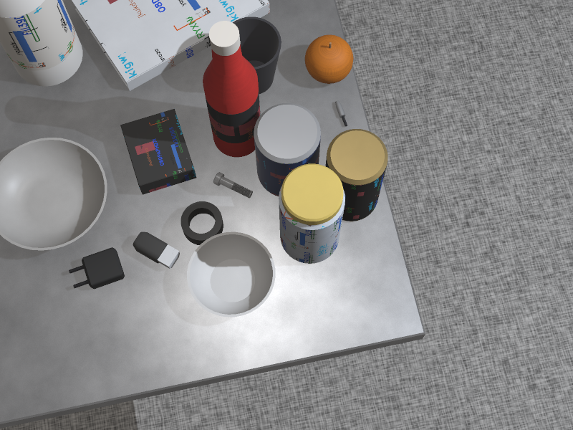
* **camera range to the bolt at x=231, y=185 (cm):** 104.2
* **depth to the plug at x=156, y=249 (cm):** 100.7
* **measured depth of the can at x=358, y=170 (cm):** 92.9
